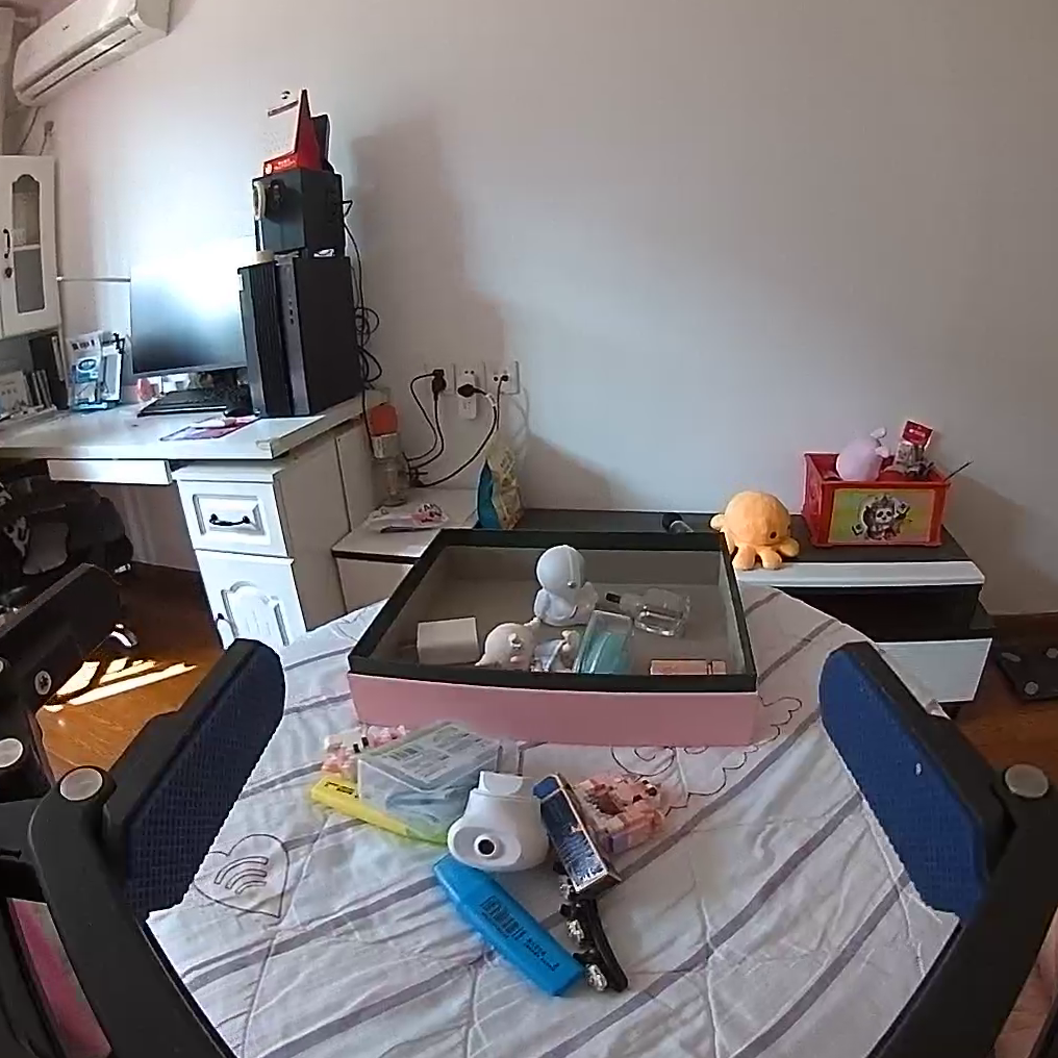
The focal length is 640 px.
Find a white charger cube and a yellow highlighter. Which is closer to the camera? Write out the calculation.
White charger cube: pixel (446, 638), depth ≈ 49.6 cm
Yellow highlighter: pixel (373, 805), depth ≈ 31.5 cm
Compare the depths: 31.5 < 49.6
Closer: yellow highlighter
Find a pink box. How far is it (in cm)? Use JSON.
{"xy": [548, 709], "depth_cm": 39.9}
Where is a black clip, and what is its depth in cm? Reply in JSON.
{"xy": [584, 940], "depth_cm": 24.8}
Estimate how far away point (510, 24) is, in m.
1.371
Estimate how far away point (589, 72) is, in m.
1.372
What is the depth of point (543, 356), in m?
1.586
